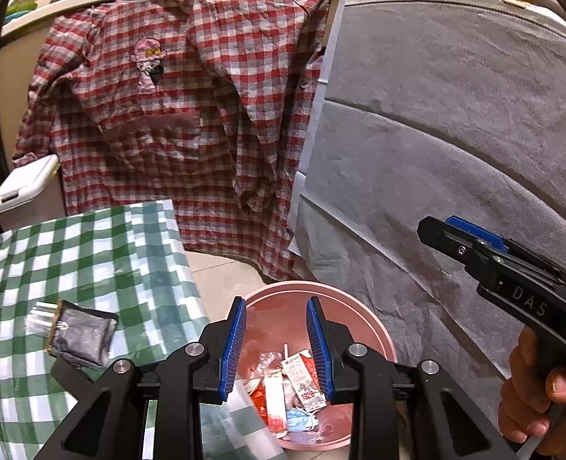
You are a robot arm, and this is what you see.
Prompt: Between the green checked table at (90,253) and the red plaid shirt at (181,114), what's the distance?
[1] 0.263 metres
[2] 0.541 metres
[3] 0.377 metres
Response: 3

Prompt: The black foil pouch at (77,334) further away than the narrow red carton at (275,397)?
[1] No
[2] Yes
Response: 1

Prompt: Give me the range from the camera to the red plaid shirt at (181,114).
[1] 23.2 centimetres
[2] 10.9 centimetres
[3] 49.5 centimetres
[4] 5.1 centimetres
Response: 3

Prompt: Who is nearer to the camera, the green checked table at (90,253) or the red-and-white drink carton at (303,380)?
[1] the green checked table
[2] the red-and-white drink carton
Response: 1

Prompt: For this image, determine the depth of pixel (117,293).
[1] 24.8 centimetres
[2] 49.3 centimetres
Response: 1

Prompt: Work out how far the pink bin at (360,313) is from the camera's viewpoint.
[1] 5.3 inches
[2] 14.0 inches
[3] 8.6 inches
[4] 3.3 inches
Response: 2

